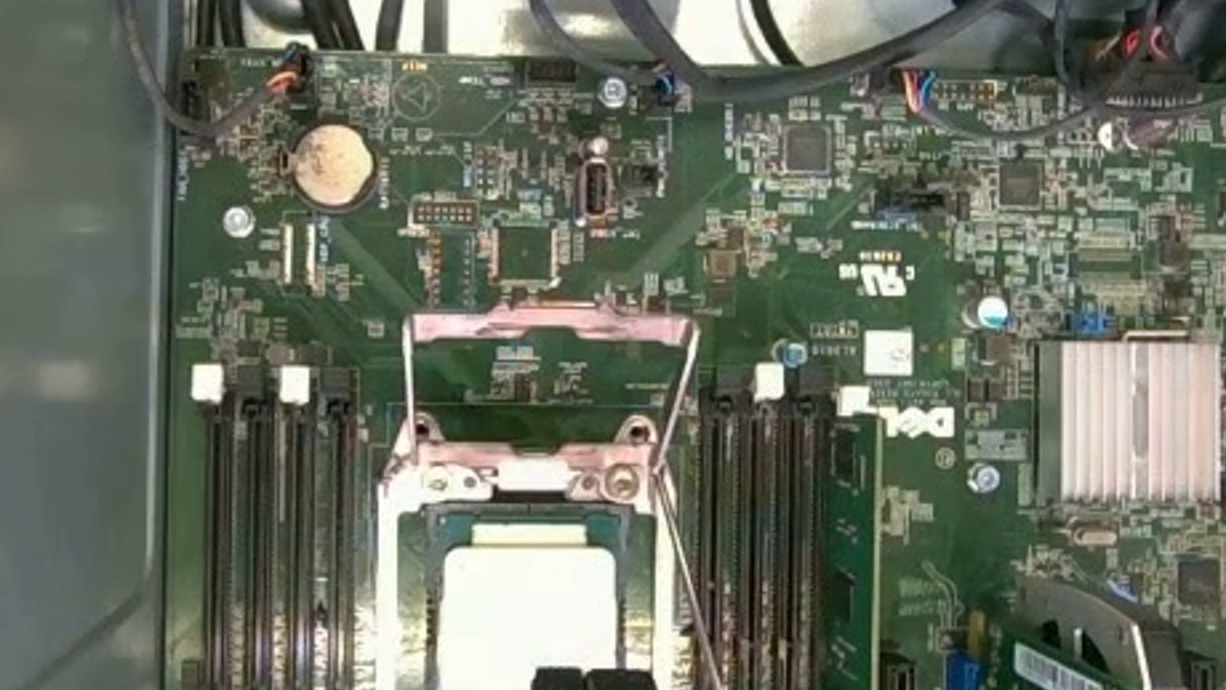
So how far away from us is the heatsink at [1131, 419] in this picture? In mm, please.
274
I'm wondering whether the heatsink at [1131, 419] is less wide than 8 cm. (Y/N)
Y
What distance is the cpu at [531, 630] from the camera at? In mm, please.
264
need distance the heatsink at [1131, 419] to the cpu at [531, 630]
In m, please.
0.17
